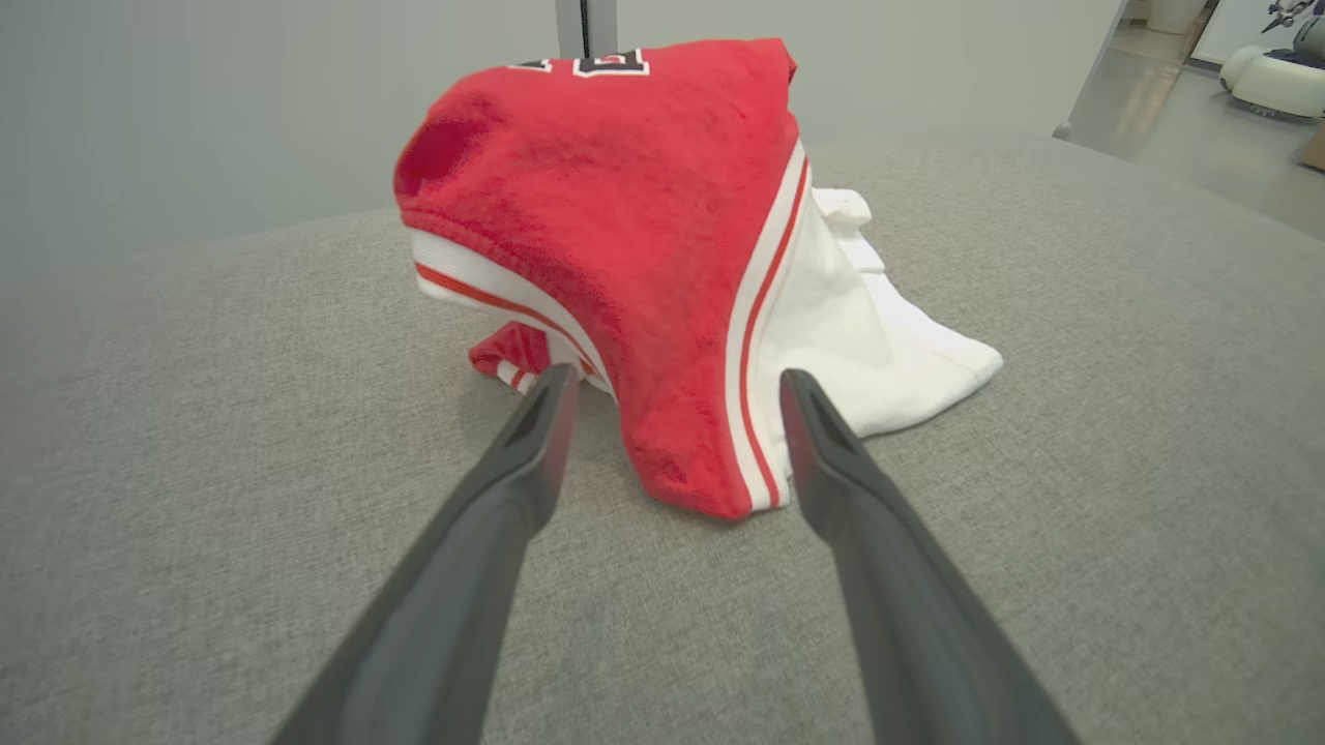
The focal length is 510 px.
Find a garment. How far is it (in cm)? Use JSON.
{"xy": [614, 213], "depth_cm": 14.5}
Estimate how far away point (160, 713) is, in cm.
11.9
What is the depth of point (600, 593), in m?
0.147
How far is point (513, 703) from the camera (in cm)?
12.7
